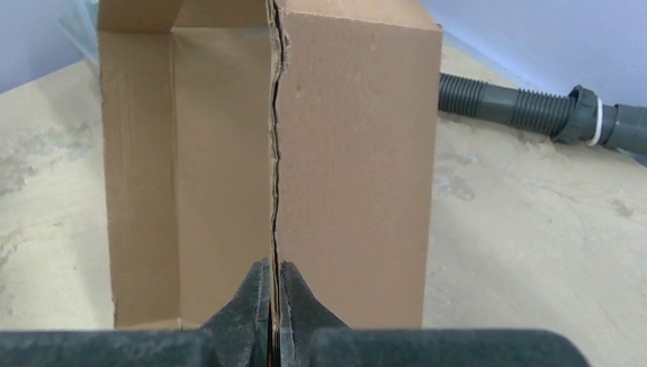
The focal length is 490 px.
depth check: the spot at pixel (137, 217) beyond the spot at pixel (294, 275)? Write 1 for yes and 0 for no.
1
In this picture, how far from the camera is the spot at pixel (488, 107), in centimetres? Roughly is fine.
61 cm
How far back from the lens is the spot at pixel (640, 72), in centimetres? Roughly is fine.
58 cm
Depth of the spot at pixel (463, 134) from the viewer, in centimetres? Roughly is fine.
63 cm
